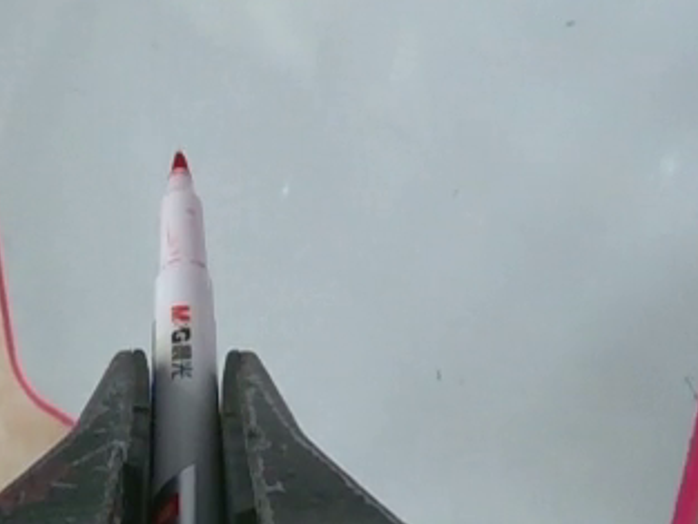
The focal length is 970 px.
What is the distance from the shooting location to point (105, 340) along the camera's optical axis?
41.8 cm

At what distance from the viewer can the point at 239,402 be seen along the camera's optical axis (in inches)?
4.59

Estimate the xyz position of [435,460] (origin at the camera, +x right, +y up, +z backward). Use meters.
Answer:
(0.027, -0.064, -0.321)

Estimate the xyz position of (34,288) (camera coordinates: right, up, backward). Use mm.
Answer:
(-153, -13, -454)

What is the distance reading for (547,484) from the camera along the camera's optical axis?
0.300m

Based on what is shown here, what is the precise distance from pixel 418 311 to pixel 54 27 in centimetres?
19.1

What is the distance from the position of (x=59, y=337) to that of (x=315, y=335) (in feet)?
0.576

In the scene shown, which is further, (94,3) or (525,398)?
(94,3)

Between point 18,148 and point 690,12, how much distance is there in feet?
0.962

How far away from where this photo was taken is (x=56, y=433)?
1.735ft

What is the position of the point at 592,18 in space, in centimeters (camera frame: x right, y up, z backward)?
(5.9, 6.0, -24.6)

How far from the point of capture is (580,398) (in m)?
0.282

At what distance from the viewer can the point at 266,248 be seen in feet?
1.094

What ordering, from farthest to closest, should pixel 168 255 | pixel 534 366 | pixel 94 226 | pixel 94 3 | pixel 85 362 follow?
pixel 85 362, pixel 94 226, pixel 94 3, pixel 534 366, pixel 168 255

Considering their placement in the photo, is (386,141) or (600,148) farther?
(386,141)

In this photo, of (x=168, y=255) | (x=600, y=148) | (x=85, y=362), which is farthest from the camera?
(x=85, y=362)

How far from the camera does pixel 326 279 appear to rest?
32.2 cm

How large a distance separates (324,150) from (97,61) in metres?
0.116

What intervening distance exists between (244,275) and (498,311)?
0.327 ft

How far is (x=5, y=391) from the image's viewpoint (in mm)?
561

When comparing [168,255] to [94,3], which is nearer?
[168,255]

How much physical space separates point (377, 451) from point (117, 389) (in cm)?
22.5

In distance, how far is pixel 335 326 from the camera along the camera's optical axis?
0.326m
